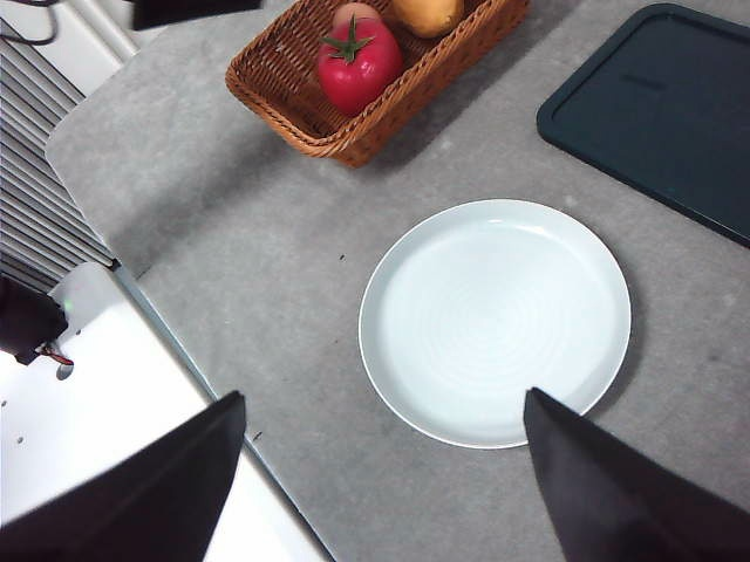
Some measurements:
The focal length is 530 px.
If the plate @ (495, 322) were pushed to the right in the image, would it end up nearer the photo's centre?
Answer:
No
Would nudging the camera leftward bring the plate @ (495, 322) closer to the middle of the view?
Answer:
No
